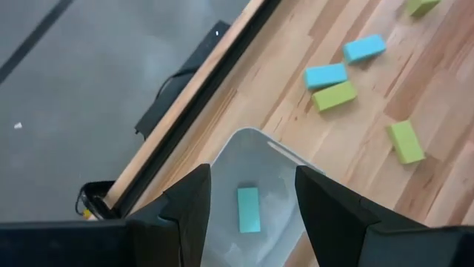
### Which edge of the photo, left or right, is the blue block at pixel (367,47) nearer to?
Options: right | left
right

### If the cyan block at pixel (247,193) started tipping sideways toward the blue block at pixel (367,47), which side of the cyan block at pixel (247,193), left or right as the camera sees it, would need a brace?
Options: right | left
right

### Are both of these false from the camera's view: 'the green block at pixel (410,153) is right of the gripper' and 'the gripper is left of the green block at pixel (410,153)'?
Options: no | yes
no

### Sweeping upward from the bottom border of the picture, would the blue block at pixel (367,47) be reached after the green block at pixel (410,153)?
Options: yes | no
yes

### After a horizontal flip of the image, would the cyan block at pixel (247,193) sit on the left side of the green block at pixel (410,153)?
Options: no | yes
no

